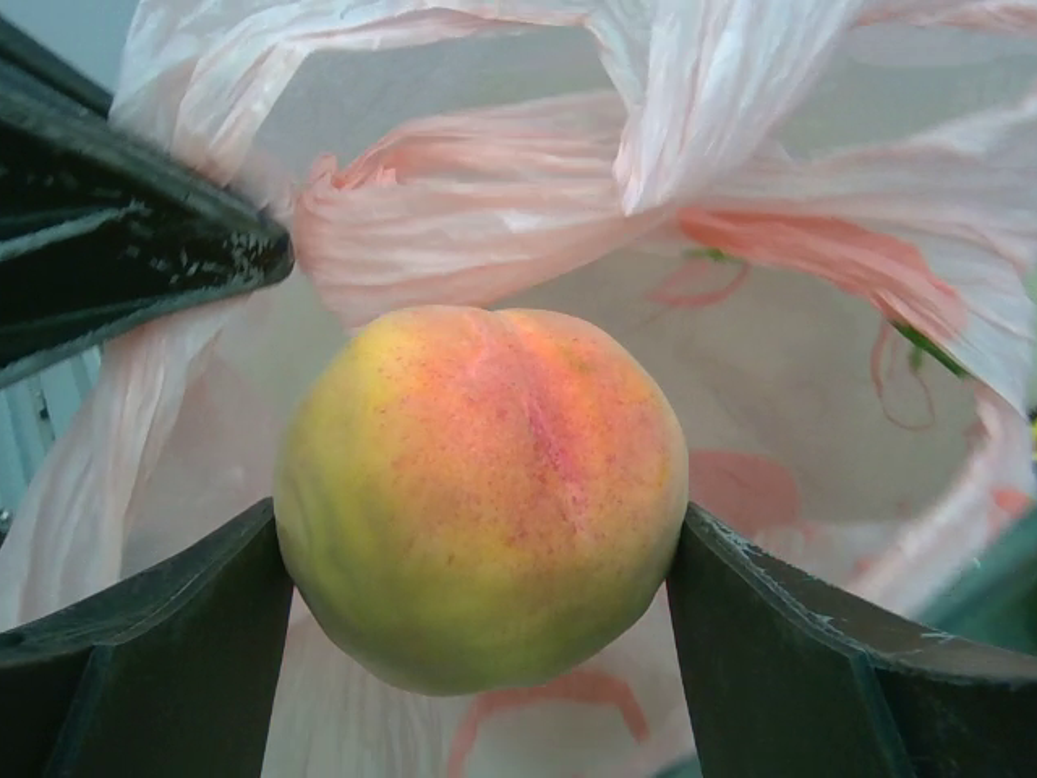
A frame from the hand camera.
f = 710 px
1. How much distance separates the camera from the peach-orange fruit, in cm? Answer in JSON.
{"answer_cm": 10.5}
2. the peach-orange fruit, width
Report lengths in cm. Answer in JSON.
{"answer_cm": 7.1}
